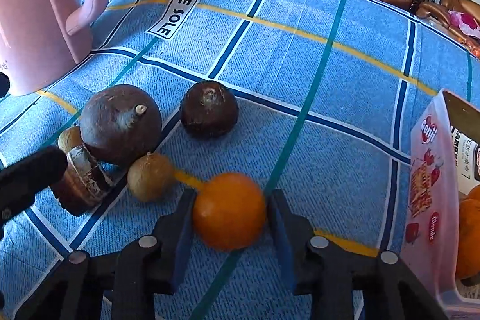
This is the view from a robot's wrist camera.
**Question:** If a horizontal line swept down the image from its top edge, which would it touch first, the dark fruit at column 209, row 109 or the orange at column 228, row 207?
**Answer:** the dark fruit

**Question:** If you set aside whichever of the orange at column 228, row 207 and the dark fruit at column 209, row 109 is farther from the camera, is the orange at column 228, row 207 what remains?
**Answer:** yes

